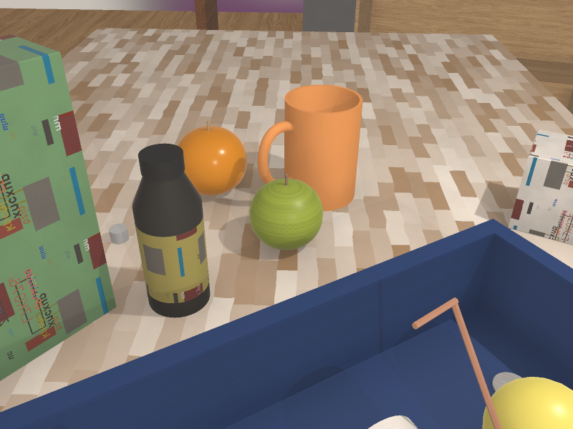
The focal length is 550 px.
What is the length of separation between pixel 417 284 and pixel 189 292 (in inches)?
6.57

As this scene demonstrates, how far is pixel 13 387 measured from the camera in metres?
0.367

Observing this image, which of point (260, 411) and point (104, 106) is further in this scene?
point (104, 106)

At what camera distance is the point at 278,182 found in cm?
47.7

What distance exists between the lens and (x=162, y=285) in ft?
1.331

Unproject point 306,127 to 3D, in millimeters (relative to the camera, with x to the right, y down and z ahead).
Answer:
(19, -80, 503)

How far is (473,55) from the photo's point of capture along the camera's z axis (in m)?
0.973

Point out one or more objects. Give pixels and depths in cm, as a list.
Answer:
- mug (319, 141): 50.7 cm
- cap (119, 233): 49.4 cm
- bottle (170, 233): 37.9 cm

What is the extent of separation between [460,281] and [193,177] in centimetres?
26.9

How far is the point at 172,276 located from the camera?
40.0cm

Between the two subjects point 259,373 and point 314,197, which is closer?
point 259,373

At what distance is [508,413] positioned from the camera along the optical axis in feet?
0.915

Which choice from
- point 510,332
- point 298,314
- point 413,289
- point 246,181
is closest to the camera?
point 298,314

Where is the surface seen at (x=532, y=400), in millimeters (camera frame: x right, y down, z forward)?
(124, 94, 276)

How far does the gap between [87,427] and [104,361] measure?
111 millimetres

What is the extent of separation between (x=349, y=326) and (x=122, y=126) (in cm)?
47.6

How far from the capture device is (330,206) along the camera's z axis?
54.7 centimetres

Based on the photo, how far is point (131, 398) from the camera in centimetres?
28.5
